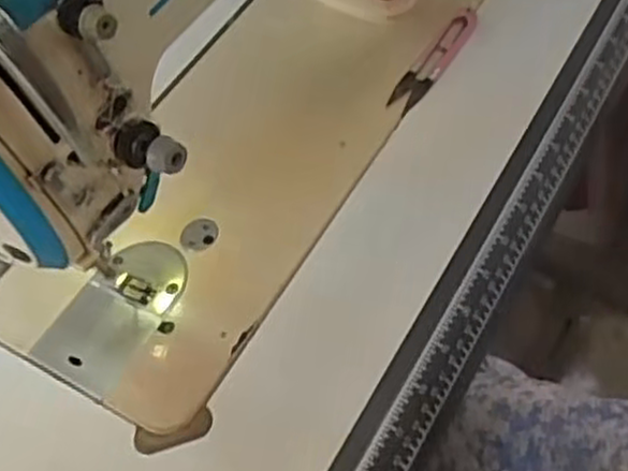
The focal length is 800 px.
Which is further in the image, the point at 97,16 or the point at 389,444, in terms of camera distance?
the point at 389,444

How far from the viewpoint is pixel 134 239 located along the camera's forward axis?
53.0 centimetres

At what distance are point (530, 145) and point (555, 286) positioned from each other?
0.71 meters

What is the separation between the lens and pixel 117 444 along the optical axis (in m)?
0.45

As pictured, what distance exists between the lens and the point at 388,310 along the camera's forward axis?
1.556ft

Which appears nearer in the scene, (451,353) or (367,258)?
(451,353)

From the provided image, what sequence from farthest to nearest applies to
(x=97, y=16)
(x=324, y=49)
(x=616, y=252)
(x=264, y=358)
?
(x=616, y=252), (x=324, y=49), (x=264, y=358), (x=97, y=16)

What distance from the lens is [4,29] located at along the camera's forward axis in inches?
12.19

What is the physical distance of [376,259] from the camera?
493 millimetres

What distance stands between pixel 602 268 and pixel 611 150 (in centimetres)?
19.4

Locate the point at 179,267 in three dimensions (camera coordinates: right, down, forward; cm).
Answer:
(-8.3, 1.9, 51.6)

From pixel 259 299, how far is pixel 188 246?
6.8cm

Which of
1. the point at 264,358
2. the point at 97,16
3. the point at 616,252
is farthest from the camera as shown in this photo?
the point at 616,252

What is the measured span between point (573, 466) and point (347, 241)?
0.22 m

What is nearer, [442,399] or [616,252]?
[442,399]

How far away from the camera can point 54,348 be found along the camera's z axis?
1.650 ft

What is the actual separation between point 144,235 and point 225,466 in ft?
0.55

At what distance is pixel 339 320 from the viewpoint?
1.561 feet

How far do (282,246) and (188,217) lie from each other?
0.07 meters

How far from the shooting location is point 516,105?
0.55m

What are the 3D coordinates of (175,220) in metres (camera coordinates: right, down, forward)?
(-0.088, -0.010, 0.529)

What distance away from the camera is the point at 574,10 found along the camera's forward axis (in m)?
0.58

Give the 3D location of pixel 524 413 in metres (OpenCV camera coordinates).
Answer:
(0.152, 0.128, 0.575)
